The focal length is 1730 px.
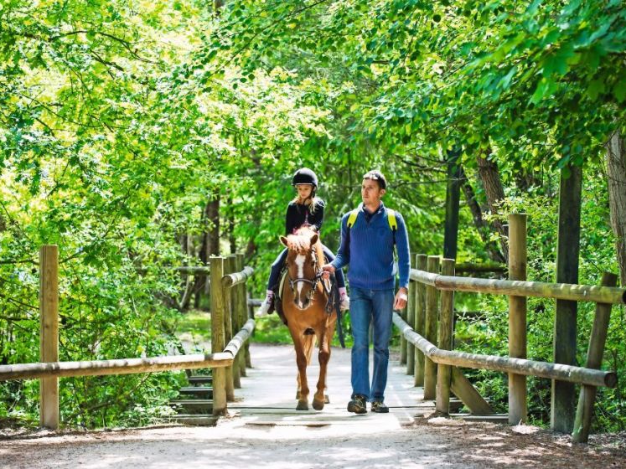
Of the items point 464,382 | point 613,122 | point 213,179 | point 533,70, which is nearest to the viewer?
point 533,70

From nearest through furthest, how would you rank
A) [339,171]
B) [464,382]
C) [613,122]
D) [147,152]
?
[613,122]
[464,382]
[147,152]
[339,171]

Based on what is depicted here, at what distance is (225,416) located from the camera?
694 inches

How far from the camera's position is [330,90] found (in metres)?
28.0

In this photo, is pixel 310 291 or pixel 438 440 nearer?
pixel 438 440

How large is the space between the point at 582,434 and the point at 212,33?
7788 millimetres

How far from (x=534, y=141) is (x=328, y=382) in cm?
1061

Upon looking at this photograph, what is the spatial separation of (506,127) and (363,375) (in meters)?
3.49

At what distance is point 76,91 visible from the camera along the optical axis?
68.2 feet

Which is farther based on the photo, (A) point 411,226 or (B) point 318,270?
(A) point 411,226

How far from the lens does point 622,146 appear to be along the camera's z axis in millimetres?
17537

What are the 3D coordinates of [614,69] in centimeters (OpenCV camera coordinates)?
(198, -108, 1132)

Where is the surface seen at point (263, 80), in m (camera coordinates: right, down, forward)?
(-0.69, -2.13, 23.97)

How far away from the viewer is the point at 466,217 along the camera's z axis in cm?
4189

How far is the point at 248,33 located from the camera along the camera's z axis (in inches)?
749

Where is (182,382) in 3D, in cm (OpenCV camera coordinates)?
(-193, 218, 2546)

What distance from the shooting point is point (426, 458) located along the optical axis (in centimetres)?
1244

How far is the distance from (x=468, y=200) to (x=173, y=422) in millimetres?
15191

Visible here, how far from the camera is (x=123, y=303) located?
73.1 feet

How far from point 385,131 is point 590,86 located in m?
6.71

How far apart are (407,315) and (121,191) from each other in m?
6.97

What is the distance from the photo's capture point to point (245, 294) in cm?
2527
